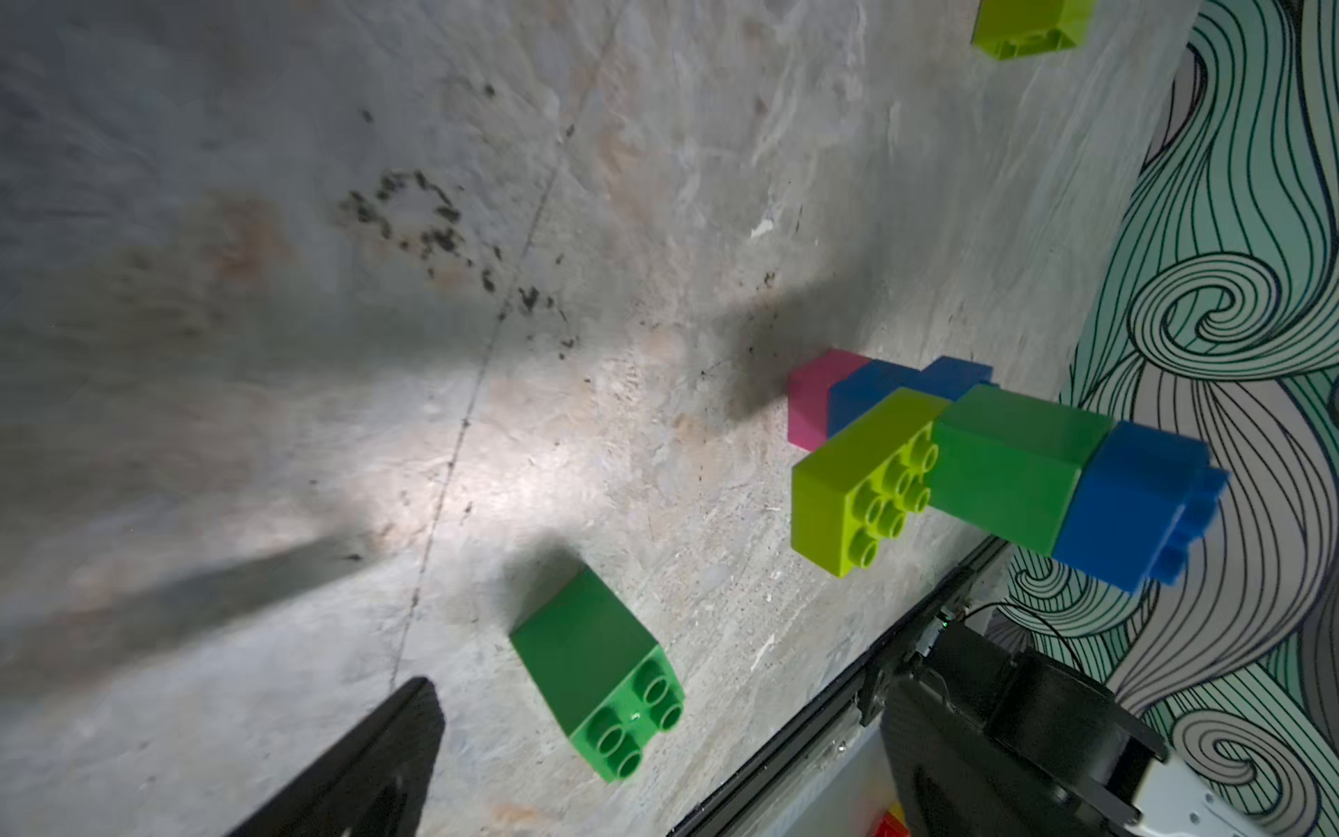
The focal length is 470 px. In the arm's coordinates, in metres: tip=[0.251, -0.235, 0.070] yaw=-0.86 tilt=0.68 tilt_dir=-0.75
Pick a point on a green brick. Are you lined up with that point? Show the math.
Green brick: pixel (597, 664)
Where the gripper would land, going straight down: (531, 541)
Error right in the picture ≈ 0.005 m
Error up in the picture ≈ -0.025 m
Picture right, in the arm's axes = (cos(yaw), sin(yaw)) = (cos(-0.86), sin(-0.86)) = (0.652, -0.758)
Picture up, in the arm's axes = (-sin(yaw), cos(yaw)) = (0.758, 0.652)
Move = error right · picture right + error up · picture up = 0.005 · (0.652, -0.758) + (-0.025) · (0.758, 0.652) = (-0.016, -0.020) m
Goal = tip + move = (0.251, -0.235) + (-0.016, -0.020) = (0.235, -0.255) m
Length of the move = √((-0.016)² + (-0.020)²) = 0.026 m
Lined up (within 0.02 m)? 0.026 ≥ 0.02, so no
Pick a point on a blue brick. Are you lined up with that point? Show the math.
Blue brick: pixel (1151, 486)
Where the gripper would land, going straight down: (531, 541)
Error right in the picture ≈ 0.121 m
Error up in the picture ≈ 0.024 m
Picture right, in the arm's axes = (cos(yaw), sin(yaw)) = (cos(-0.86), sin(-0.86)) = (0.652, -0.758)
Picture up, in the arm's axes = (-sin(yaw), cos(yaw)) = (0.758, 0.652)
Move = error right · picture right + error up · picture up = 0.121 · (0.652, -0.758) + 0.024 · (0.758, 0.652) = (0.097, -0.076) m
Goal = tip + move = (0.251, -0.235) + (0.097, -0.076) = (0.348, -0.311) m
Length of the move = √(0.097² + (-0.076)²) = 0.123 m
Lined up (within 0.02 m)? 0.123 ≥ 0.02, so no
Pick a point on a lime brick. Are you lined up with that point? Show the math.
Lime brick: pixel (858, 483)
Where the gripper would land, going straight down: (531, 541)
Error right in the picture ≈ 0.072 m
Error up in the picture ≈ 0.018 m
Picture right, in the arm's axes = (cos(yaw), sin(yaw)) = (cos(-0.86), sin(-0.86)) = (0.652, -0.758)
Picture up, in the arm's axes = (-sin(yaw), cos(yaw)) = (0.758, 0.652)
Move = error right · picture right + error up · picture up = 0.072 · (0.652, -0.758) + 0.018 · (0.758, 0.652) = (0.061, -0.043) m
Goal = tip + move = (0.251, -0.235) + (0.061, -0.043) = (0.312, -0.278) m
Length of the move = √(0.061² + (-0.043)²) = 0.075 m
Lined up (within 0.02 m)? 0.075 ≥ 0.02, so no
